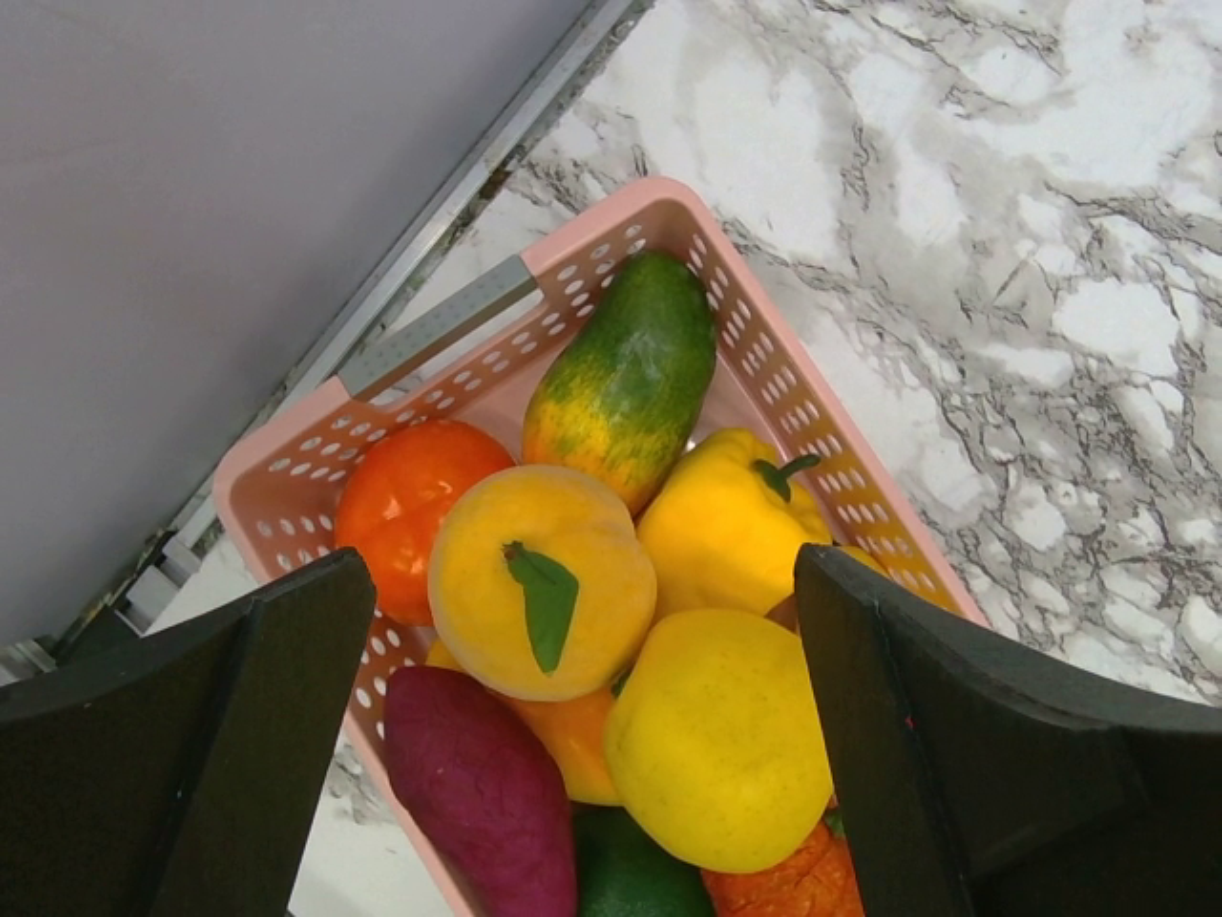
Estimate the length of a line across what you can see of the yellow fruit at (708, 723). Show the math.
Physical size ≈ 7.9 cm
Opposite edges: (682, 614), (744, 872)
Apparent size = √((744 - 682)² + (872 - 614)²) = 265 px
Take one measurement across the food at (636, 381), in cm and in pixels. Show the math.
Physical size ≈ 5.8 cm
Opposite edges: (571, 342), (695, 417)
Apparent size = √((695 - 571)² + (417 - 342)²) = 145 px
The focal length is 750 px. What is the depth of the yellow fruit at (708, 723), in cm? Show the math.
Distance = focal length × physical size / apparent size = 750 × 7.9 / 265 = 22.4 cm
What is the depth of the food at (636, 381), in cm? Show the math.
Distance = focal length × physical size / apparent size = 750 × 5.8 / 145 = 30.0 cm
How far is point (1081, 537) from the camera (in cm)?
33.3
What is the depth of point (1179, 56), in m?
0.341
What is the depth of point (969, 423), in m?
0.339
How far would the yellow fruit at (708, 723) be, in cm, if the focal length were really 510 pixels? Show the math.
Distance = focal length × physical size / apparent size = 510 × 7.9 / 265 = 15.2 cm
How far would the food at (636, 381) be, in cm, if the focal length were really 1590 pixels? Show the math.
Distance = focal length × physical size / apparent size = 1590 × 5.8 / 145 = 63.6 cm
